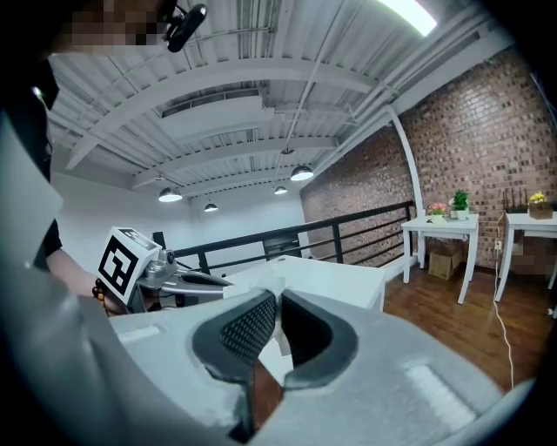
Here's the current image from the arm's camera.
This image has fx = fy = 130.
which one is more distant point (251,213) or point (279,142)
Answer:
Point (251,213).
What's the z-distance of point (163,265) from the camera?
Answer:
16 centimeters.
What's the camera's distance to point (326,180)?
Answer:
414 centimeters.
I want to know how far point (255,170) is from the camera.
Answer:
462 centimeters.
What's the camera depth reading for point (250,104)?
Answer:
141 centimeters.
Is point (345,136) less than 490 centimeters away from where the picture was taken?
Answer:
Yes.
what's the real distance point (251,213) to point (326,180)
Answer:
333 centimeters.
